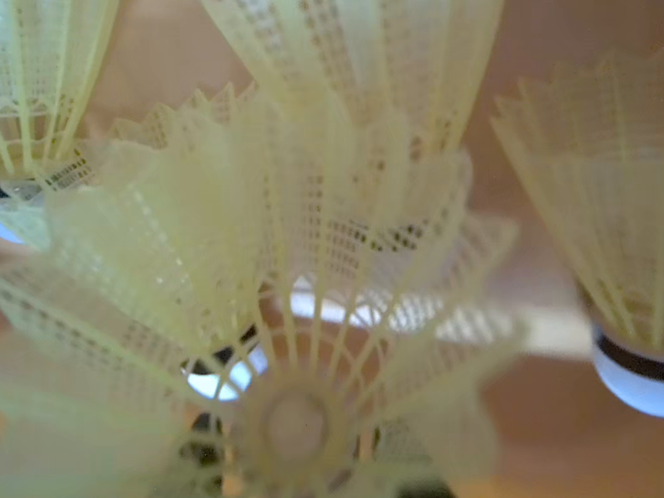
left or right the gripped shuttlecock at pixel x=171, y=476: left
